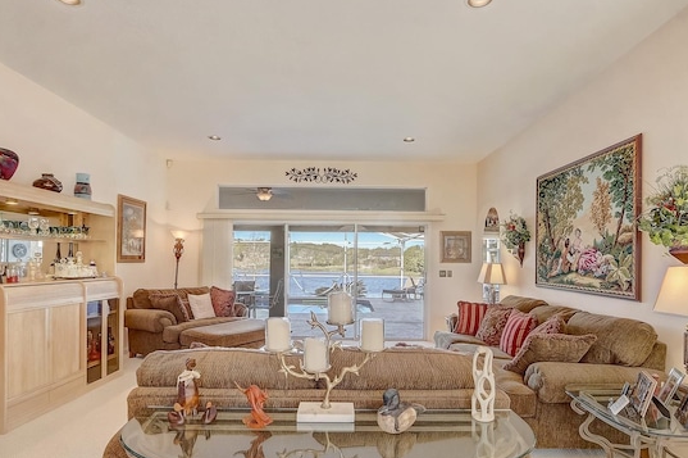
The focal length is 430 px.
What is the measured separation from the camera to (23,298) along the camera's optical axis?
3.31 m

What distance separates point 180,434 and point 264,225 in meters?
5.45

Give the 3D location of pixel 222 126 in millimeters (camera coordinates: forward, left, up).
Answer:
(5023, 1408, 1181)

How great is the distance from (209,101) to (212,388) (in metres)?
3.19

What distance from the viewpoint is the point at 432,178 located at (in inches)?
271

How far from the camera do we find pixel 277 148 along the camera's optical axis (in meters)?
6.01

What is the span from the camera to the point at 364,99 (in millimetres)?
4164

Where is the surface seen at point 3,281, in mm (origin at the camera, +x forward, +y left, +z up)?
(3251, 2593, -402)

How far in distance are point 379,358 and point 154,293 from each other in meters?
4.38

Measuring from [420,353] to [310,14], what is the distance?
2164 millimetres

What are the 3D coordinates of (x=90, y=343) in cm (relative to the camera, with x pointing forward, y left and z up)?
(423, 252, -114)

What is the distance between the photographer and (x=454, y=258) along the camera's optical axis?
6.79m

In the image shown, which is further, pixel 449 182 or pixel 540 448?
pixel 449 182

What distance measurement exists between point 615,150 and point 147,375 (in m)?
3.59

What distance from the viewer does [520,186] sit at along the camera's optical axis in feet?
17.2

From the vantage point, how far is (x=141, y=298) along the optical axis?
5.43 metres

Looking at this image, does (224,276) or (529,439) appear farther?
(224,276)

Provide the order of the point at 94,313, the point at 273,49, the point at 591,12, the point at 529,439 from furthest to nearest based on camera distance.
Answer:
the point at 94,313 → the point at 273,49 → the point at 591,12 → the point at 529,439

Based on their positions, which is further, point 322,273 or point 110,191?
point 322,273

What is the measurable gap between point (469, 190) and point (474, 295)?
1.66m

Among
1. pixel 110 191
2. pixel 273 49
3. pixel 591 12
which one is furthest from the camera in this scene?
pixel 110 191

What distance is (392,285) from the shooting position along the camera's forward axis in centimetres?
696

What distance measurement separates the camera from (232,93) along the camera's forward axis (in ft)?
13.2
